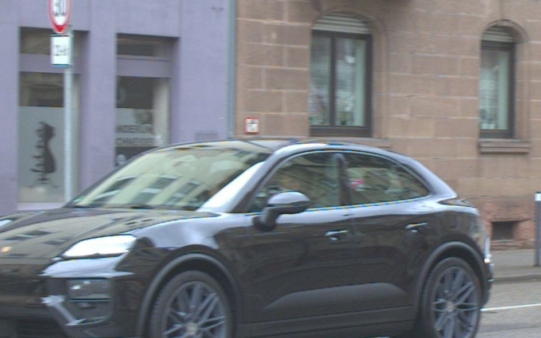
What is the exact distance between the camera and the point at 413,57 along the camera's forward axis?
27.8 metres

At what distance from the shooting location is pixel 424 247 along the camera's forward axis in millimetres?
14140

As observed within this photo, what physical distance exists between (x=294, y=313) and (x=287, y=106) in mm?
12633

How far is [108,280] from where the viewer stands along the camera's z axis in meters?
12.1

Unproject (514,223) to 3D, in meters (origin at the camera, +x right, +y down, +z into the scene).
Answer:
(3.70, 0.81, 29.78)

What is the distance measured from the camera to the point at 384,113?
27.8 m

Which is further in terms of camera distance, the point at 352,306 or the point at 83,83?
the point at 83,83

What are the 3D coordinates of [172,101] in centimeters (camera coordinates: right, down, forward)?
(-123, -85, 2473)

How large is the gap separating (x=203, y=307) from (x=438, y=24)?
53.7ft

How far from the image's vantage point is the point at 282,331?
43.3 feet

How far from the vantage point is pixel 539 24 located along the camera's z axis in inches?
1192

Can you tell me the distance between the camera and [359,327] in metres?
13.7

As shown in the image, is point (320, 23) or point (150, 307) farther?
point (320, 23)

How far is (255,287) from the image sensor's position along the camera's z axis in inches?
509

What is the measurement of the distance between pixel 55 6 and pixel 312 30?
472cm

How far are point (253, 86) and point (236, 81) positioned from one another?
0.56 metres

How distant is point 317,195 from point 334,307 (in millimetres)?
1060

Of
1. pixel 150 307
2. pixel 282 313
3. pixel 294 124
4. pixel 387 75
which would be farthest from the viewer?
pixel 387 75

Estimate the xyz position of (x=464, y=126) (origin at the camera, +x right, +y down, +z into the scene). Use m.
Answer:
(2.84, -0.61, 28.79)

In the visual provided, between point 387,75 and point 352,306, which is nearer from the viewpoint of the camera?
point 352,306

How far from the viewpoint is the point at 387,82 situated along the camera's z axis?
1093 inches

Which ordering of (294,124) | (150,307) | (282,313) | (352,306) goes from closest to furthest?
1. (150,307)
2. (282,313)
3. (352,306)
4. (294,124)

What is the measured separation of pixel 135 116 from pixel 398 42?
544 centimetres
